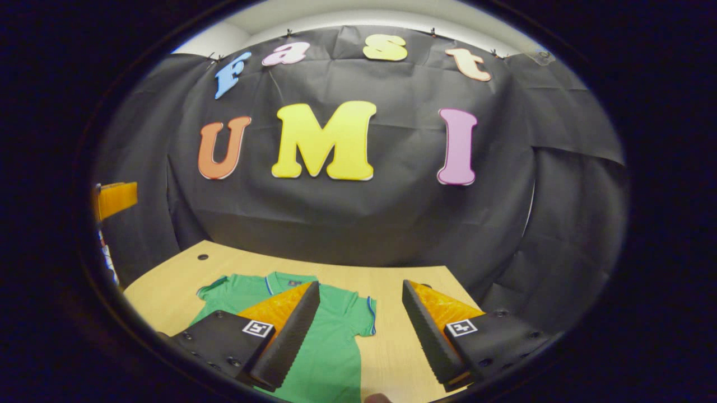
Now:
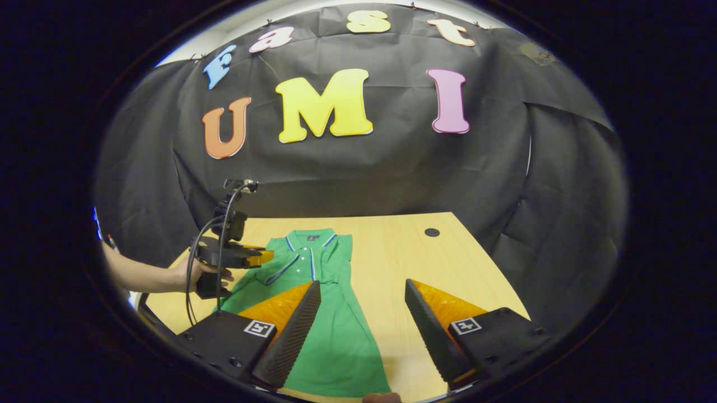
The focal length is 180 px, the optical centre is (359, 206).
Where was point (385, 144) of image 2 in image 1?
[384, 193]
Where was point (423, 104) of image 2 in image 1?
[430, 150]
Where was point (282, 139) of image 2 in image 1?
[275, 172]
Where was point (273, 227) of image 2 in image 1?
[253, 263]
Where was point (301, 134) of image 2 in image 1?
[295, 170]
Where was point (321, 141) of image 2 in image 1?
[316, 181]
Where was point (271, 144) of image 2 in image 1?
[263, 176]
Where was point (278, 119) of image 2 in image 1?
[274, 148]
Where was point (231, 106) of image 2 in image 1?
[230, 123]
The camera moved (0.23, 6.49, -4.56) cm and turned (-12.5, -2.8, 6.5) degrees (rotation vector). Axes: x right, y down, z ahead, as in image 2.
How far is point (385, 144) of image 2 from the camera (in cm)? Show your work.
Match in image 1: (384, 193)
Lens distortion: too large to triangulate
Depth ≈ 58.3 cm
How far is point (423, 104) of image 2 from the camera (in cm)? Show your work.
Match in image 1: (430, 150)
Lens distortion: too large to triangulate
Depth ≈ 51.0 cm
